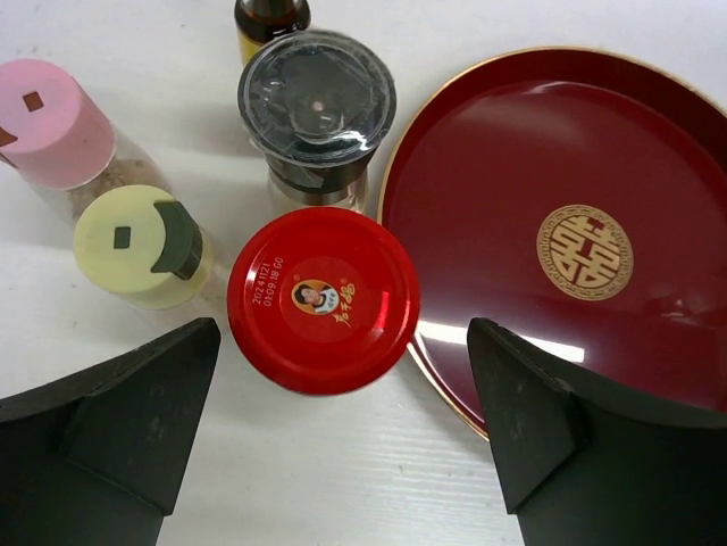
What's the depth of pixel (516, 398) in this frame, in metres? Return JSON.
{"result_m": 0.105}
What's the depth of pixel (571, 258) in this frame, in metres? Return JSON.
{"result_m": 0.305}
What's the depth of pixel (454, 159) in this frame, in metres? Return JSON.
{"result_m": 0.317}
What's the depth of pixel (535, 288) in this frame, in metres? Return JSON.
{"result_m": 0.297}
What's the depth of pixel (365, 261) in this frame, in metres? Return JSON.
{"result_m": 0.154}
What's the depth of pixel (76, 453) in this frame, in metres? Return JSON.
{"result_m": 0.077}
